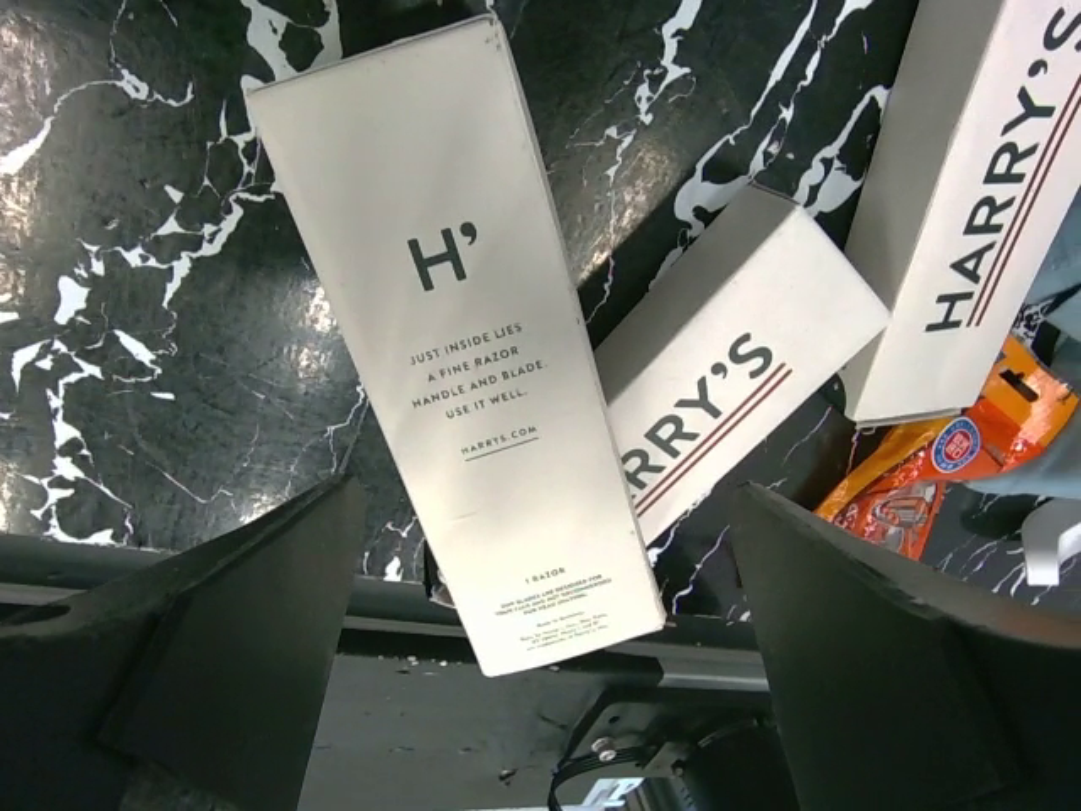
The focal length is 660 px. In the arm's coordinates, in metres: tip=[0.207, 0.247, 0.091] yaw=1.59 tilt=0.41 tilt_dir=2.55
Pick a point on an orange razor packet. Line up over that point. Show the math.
Orange razor packet: at (887, 502)
Spot straight below the gripper: (517, 441)
Error right in the image ≈ 0.172 m
Error up in the image ≈ -0.089 m
Image right, in the arm's axes = (cos(yaw), sin(yaw)) = (cos(1.59), sin(1.59)) = (-0.019, 1.000)
Image up, in the arm's axes = (-sin(yaw), cos(yaw)) = (-1.000, -0.019)
Move = error right · image right + error up · image up = 0.172 · (-0.019, 1.000) + (-0.089) · (-1.000, -0.019) = (0.086, 0.174) m
New position = tip + move = (0.207, 0.247) + (0.086, 0.174) = (0.293, 0.421) m
Distance to move = √(0.086² + 0.174²) = 0.194 m
Lined up to begin with (within 0.02 m)? 0.194 ≥ 0.02, so no
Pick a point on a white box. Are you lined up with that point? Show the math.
White box: at (764, 308)
Spot straight below the gripper: (517, 441)
Error right in the image ≈ 0.081 m
Error up in the image ≈ 0.018 m
Image right, in the arm's axes = (cos(yaw), sin(yaw)) = (cos(1.59), sin(1.59)) = (-0.019, 1.000)
Image up, in the arm's axes = (-sin(yaw), cos(yaw)) = (-1.000, -0.019)
Move = error right · image right + error up · image up = 0.081 · (-0.019, 1.000) + 0.018 · (-1.000, -0.019) = (-0.020, 0.081) m
New position = tip + move = (0.207, 0.247) + (-0.020, 0.081) = (0.187, 0.328) m
Distance to move = √((-0.020)² + 0.081²) = 0.083 m
Lined up (within 0.02 m)? 0.083 ≥ 0.02, so no
